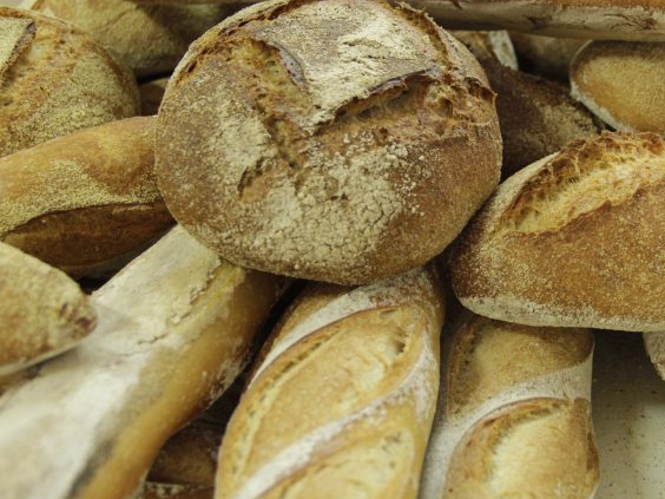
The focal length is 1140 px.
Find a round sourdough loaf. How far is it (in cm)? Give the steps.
Location: (328, 138)
Edge pixels: (158, 140), (500, 138)
Apparent span = sqrt((500 - 158)^2 + (140 - 138)^2) = 342 px
Physical span ≈ 21.2 cm
Distance from the camera = focal length * physical span / apparent span = 1140 * 21.2 / 342 = 70.7 cm
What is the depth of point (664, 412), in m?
0.802
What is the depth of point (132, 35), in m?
0.940
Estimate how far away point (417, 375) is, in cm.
68.9
